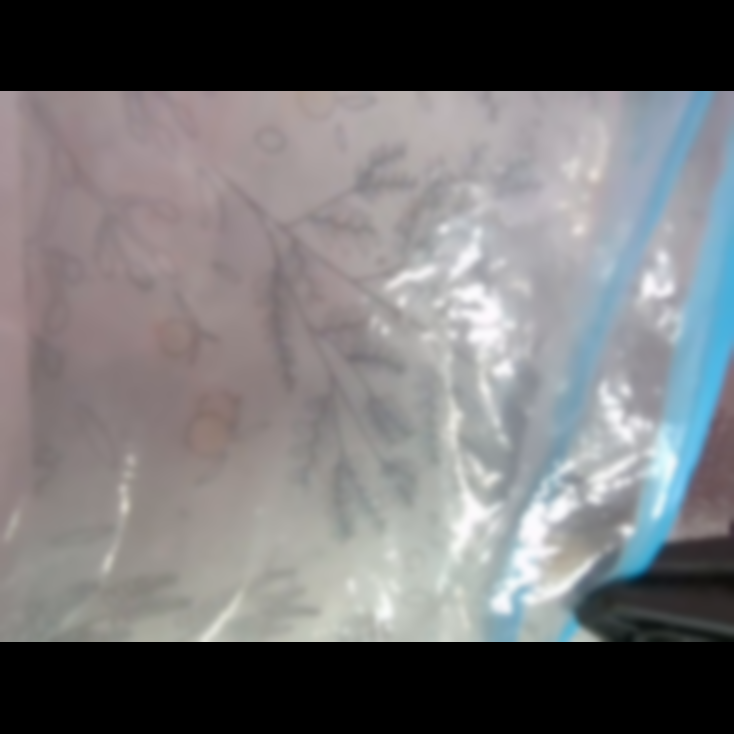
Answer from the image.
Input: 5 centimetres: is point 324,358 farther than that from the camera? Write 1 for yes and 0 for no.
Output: 1
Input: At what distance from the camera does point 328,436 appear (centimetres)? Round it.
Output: Around 13 centimetres.
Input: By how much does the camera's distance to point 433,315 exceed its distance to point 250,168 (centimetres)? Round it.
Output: Around 3 centimetres.
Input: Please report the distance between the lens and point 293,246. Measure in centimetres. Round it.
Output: Around 12 centimetres.
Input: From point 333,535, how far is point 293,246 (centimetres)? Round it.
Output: Around 7 centimetres.
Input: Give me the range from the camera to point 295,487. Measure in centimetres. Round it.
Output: Around 13 centimetres.
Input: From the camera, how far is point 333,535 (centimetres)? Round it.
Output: Around 14 centimetres.
